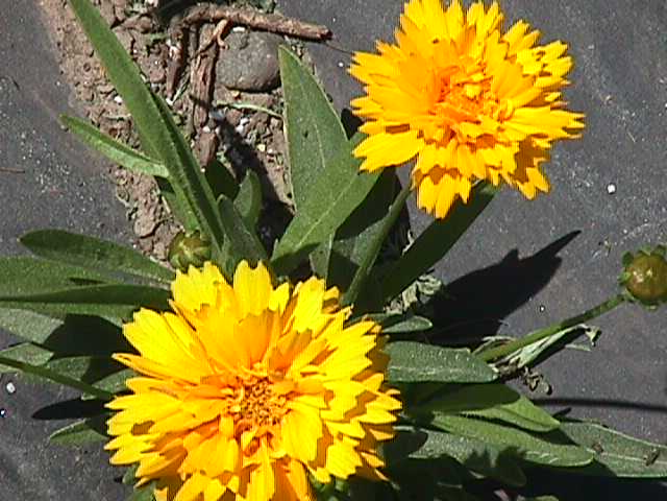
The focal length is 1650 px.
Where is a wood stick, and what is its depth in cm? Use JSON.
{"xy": [257, 21], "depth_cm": 38.5}
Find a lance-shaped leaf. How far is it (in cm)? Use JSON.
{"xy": [309, 137], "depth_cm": 33.9}
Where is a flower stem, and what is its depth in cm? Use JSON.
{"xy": [551, 329], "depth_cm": 31.0}
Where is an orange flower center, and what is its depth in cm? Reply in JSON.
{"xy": [256, 405], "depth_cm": 26.9}
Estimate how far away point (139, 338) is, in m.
0.269
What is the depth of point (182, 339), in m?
0.267
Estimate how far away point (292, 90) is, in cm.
33.9
